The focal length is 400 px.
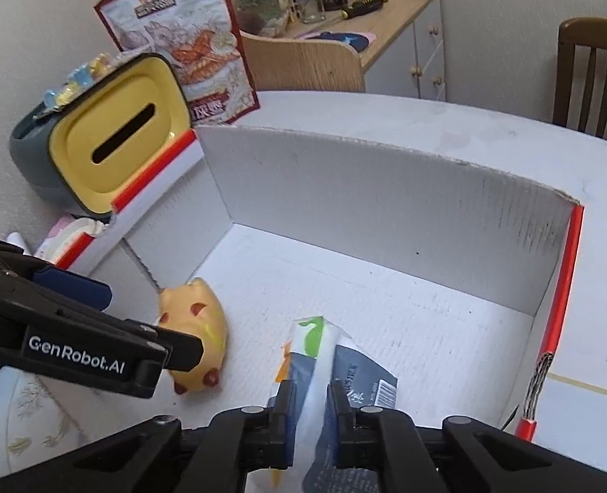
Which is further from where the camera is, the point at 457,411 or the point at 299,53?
the point at 299,53

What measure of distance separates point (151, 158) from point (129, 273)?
0.689 feet

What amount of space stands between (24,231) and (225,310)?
1.213ft

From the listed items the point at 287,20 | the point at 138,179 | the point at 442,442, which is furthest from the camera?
the point at 287,20

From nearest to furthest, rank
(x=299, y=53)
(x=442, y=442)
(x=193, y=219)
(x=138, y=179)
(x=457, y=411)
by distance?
(x=442, y=442) → (x=457, y=411) → (x=138, y=179) → (x=193, y=219) → (x=299, y=53)

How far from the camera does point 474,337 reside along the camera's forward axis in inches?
9.46

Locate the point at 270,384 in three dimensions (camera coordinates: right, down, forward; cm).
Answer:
(-2.2, 8.9, 25.2)

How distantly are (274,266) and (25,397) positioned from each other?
262 millimetres

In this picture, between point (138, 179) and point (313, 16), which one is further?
point (313, 16)

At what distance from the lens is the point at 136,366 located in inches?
5.16

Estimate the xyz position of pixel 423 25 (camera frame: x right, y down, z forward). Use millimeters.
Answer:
(241, -463, 720)

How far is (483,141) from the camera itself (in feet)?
1.241

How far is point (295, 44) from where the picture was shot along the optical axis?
0.493 metres

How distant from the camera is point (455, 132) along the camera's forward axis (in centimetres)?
39.6

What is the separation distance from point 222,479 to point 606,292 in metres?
0.298

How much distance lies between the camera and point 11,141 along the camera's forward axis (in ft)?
1.198

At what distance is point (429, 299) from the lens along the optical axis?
0.878 feet

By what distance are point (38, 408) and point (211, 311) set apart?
20.0 centimetres

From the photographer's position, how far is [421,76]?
0.753 m

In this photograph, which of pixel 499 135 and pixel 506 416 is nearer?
pixel 506 416

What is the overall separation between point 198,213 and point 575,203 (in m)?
0.269

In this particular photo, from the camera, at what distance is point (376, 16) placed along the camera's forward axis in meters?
0.650

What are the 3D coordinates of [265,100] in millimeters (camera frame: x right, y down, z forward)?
(-53, -203, 532)
